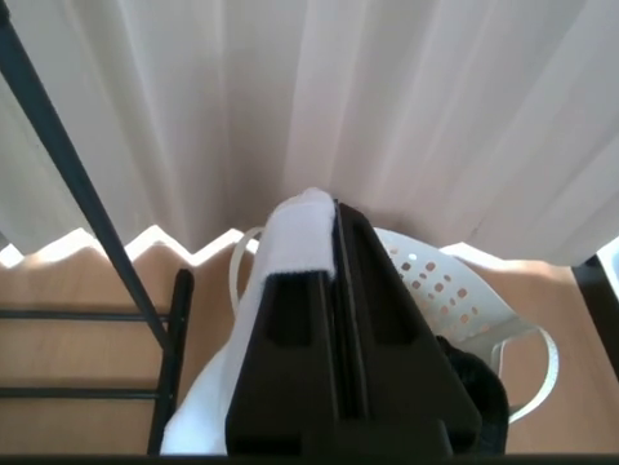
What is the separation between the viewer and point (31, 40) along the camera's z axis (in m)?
0.569

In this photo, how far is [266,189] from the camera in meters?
0.845

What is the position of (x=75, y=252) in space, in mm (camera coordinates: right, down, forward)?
(-580, 50, 1024)

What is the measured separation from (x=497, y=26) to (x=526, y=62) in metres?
0.083

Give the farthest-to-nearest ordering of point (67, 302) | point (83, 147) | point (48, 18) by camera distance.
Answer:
1. point (67, 302)
2. point (83, 147)
3. point (48, 18)

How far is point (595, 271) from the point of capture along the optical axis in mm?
1058

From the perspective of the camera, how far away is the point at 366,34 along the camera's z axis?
0.579 metres

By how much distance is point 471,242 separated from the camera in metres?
1.046

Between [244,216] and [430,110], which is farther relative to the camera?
[244,216]

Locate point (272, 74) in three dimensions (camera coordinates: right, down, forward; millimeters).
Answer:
(-54, -232, 619)

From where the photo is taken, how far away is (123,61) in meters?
0.580

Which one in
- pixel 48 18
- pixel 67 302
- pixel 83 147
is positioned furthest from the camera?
pixel 67 302

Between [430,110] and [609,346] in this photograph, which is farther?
[609,346]

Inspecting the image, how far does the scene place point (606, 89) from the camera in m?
0.648

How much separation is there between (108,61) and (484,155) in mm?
641

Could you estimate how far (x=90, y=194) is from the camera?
0.433m

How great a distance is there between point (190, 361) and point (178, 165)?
420mm

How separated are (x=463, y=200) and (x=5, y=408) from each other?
1.013 meters

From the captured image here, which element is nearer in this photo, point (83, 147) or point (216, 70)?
point (216, 70)

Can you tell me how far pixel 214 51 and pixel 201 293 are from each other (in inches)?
22.59

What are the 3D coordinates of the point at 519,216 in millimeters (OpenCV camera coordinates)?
(458, -35, 935)

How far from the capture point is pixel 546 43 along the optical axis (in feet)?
1.909

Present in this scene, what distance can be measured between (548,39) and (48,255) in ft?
3.587
